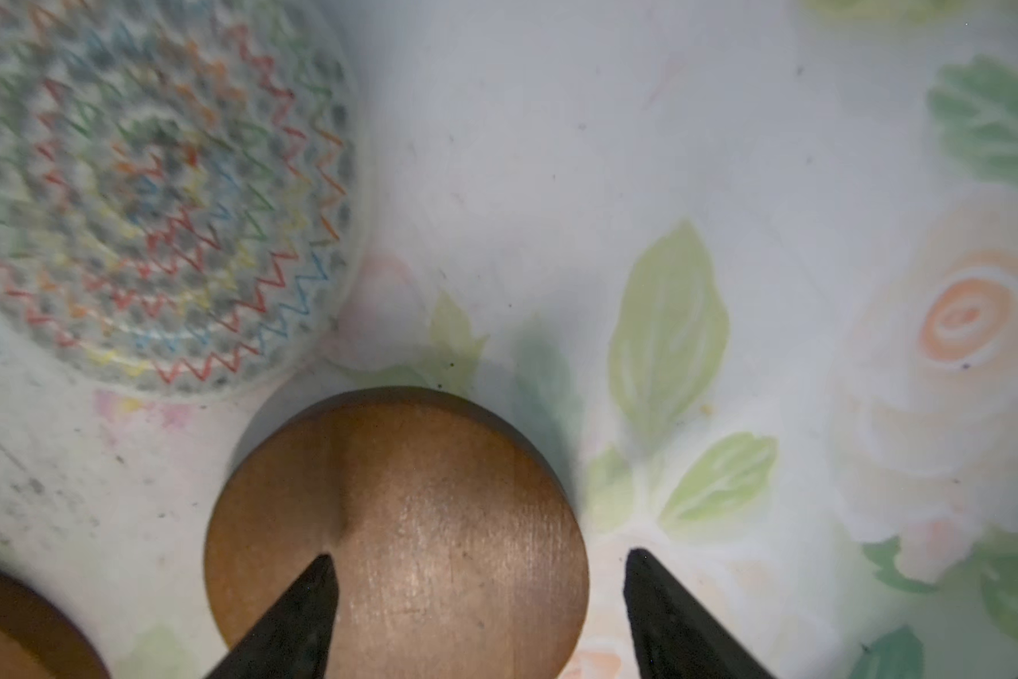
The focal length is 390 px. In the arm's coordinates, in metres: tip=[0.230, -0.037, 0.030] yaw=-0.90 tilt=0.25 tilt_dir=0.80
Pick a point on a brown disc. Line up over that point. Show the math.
Brown disc: at (424, 485)
Going straight down, the gripper lands at: (475, 544)
Offset right in the picture ≈ -0.013 m
Offset up in the picture ≈ 0.016 m
Picture right, in the arm's axes = (cos(yaw), sin(yaw)) = (cos(-0.90), sin(-0.90)) = (0.622, -0.783)
Picture up, in the arm's axes = (-sin(yaw), cos(yaw)) = (0.783, 0.622)
Move = offset right · picture right + offset up · picture up = -0.013 · (0.622, -0.783) + 0.016 · (0.783, 0.622) = (0.004, 0.020) m
New position = tip + move = (0.230, -0.037) + (0.004, 0.020) = (0.234, -0.017) m
Length of the move = √(0.004² + 0.020²) = 0.02040 m
Lined up before moving (within 0.02 m)? 0.02040 ≥ 0.02, so no
